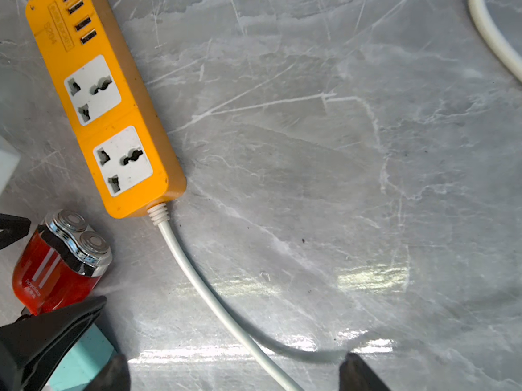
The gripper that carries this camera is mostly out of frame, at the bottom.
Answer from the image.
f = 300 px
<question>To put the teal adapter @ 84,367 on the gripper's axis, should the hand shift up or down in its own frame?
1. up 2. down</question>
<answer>2.</answer>
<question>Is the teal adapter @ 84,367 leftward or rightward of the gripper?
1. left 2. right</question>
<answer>1.</answer>
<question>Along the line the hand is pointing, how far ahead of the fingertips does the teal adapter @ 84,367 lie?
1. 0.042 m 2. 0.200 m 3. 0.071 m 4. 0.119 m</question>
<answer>3.</answer>
